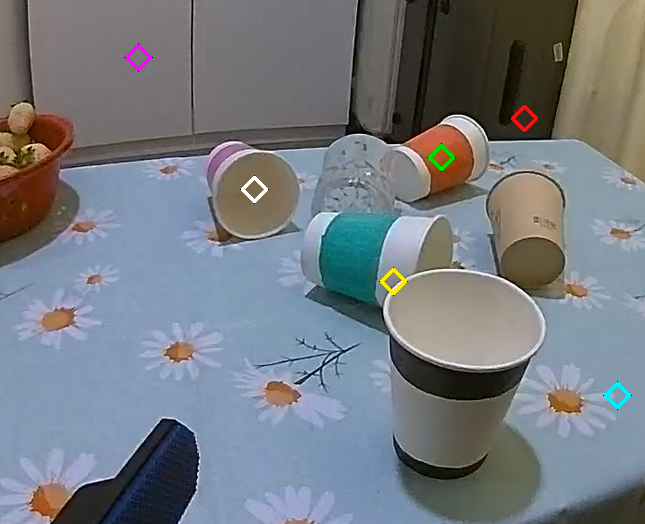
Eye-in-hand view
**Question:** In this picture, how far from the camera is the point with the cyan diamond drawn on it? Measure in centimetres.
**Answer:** about 32.9 cm

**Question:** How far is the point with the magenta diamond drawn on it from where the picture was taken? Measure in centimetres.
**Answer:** about 158.3 cm

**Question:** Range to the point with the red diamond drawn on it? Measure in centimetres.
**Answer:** about 139.4 cm

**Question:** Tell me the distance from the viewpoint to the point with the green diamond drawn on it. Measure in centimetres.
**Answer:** about 53.4 cm

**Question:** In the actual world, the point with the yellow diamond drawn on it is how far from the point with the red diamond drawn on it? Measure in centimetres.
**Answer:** about 120.2 cm

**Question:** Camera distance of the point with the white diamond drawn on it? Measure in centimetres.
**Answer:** about 47.0 cm

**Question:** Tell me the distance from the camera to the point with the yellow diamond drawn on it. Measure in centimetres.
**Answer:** about 36.1 cm

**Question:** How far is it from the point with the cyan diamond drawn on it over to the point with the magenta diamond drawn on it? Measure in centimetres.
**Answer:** about 162.2 cm

